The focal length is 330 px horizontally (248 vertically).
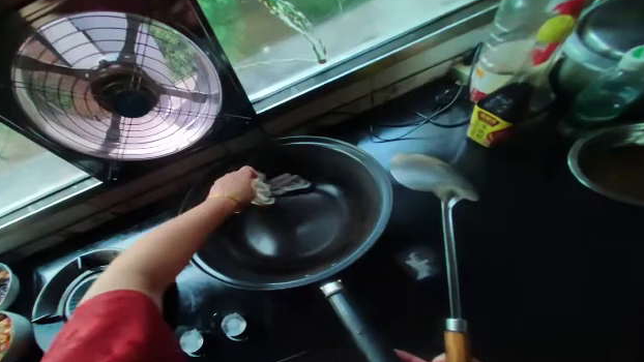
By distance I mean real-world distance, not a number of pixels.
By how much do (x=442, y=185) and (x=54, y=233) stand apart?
0.824m

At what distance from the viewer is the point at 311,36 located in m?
0.606

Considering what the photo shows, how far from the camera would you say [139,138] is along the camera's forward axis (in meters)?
0.552

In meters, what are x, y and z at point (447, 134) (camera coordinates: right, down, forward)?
(0.242, -0.115, 0.745)

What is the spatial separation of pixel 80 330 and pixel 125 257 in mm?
102

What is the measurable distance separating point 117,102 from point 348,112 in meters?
0.454

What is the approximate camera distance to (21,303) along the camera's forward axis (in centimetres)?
59.6

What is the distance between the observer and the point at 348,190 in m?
0.521

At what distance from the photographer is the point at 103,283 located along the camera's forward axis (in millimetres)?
244

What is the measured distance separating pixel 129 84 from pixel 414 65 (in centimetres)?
54.2

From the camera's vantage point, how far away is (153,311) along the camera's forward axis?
228mm

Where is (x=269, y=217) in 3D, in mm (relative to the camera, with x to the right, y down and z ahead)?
(-100, 93, 611)

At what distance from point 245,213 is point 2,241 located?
25.74 inches

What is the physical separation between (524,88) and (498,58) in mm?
102

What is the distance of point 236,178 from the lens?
0.475m

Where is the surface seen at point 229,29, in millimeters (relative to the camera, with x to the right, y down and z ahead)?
(-1047, -2183, 3851)

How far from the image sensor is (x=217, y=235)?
462mm

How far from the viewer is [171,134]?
1.899ft
